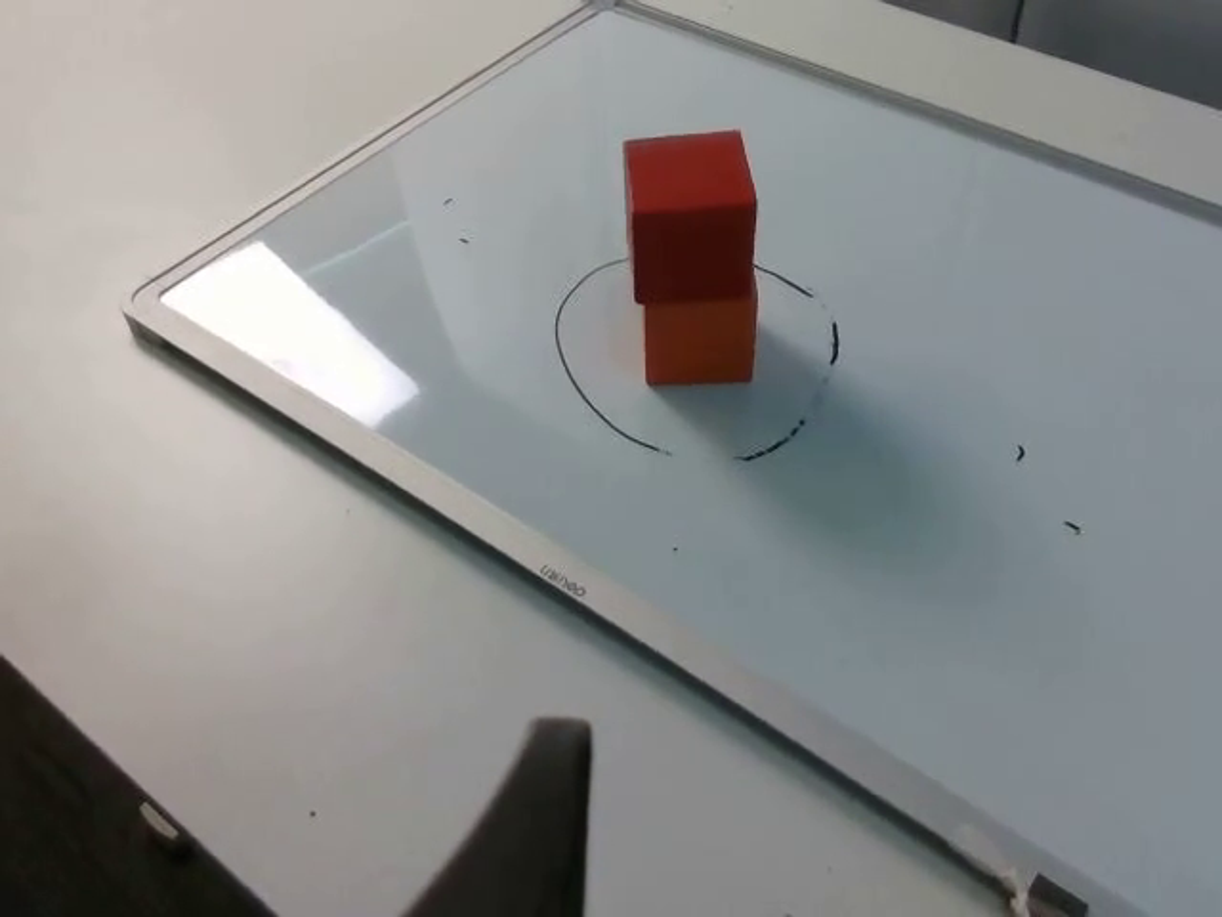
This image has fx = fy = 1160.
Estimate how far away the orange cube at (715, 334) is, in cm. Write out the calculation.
Real span ≈ 4.7 cm
Edges: (645, 338), (754, 332)
Span in pixels = √((754 − 645)² + (338 − 332)²) = 109 px
Distance = focal length × real span / span in pixels = 1160 × 4.7 / 109 = 50.0 cm
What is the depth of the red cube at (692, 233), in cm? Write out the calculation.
Real span ≈ 6.6 cm
Edges: (687, 136), (696, 298)
Span in pixels = √((696 − 687)² + (298 − 136)²) = 162 px
Distance = focal length × real span / span in pixels = 1160 × 6.6 / 162 = 47.3 cm
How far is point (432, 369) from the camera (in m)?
0.549
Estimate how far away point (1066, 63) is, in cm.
71.8
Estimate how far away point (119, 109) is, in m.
0.719
